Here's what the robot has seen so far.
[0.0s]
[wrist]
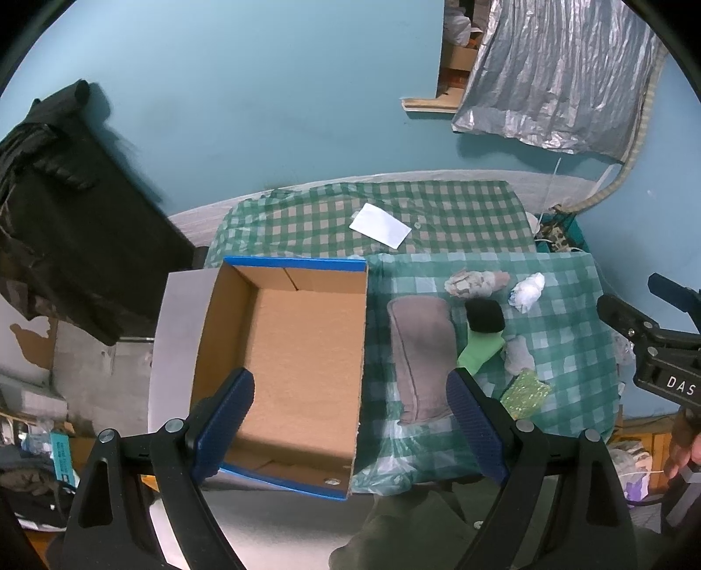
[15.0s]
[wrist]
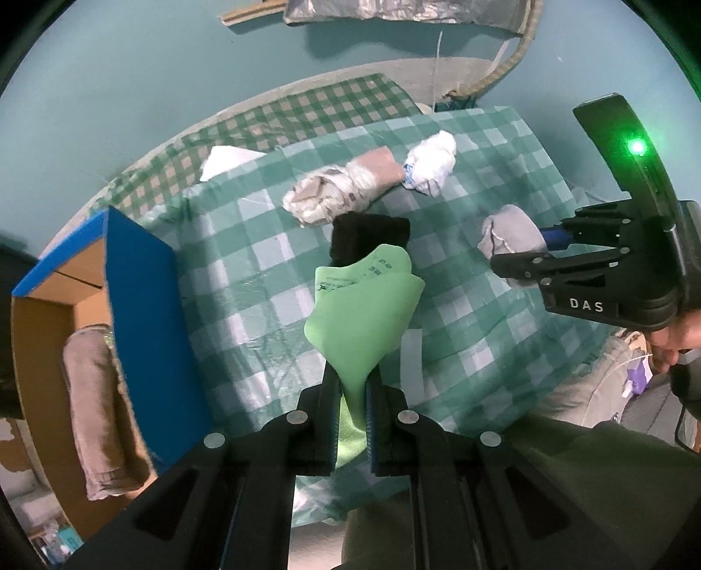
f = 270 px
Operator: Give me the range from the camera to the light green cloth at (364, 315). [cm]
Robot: 11.6 cm.
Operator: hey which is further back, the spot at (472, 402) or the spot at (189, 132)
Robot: The spot at (189, 132).
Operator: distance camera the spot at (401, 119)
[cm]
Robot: 29.8 cm.
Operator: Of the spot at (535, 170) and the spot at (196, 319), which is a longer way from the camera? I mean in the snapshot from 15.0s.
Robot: The spot at (535, 170).
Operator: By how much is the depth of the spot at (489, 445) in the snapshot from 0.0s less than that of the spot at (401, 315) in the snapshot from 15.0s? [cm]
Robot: 4.9 cm.
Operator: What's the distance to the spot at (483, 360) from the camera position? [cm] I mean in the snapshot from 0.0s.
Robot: 38.6 cm.
